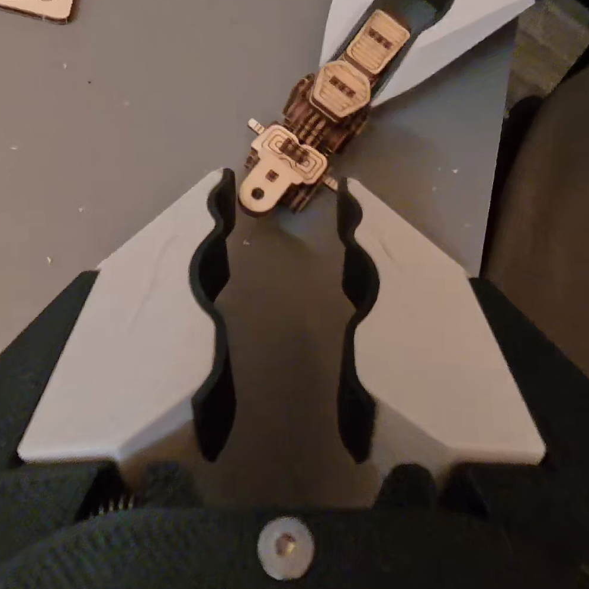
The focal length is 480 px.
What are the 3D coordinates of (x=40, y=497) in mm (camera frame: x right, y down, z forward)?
(-31, 24, 63)

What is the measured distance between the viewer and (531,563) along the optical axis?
0.054m

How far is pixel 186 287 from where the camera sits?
0.091m

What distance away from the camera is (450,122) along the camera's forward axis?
22.9cm

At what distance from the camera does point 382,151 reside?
0.207m

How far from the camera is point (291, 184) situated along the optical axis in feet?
0.506

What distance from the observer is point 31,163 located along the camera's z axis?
0.487 feet

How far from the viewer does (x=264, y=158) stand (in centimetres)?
15.3

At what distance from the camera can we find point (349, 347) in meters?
0.082

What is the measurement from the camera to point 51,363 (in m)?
0.078

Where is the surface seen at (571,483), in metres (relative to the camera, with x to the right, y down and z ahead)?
(0.035, 0.023, 0.064)
